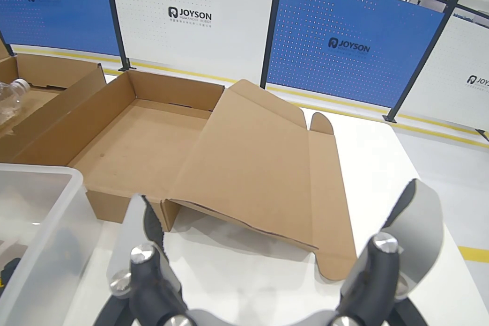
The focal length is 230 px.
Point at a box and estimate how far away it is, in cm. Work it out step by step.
Position in the image: (239, 155)
Endpoints: (57, 119), (344, 194)
Size in pixels = sqrt((344 - 57)^2 + (194 - 119)^2) = 297 px
Physical size: about 47.8 cm
Distance from the camera = focal length * physical size / size in pixels = 230 * 47.8 / 297 = 37.0 cm
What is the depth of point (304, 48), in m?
2.096
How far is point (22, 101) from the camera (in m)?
0.435
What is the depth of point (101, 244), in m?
0.273
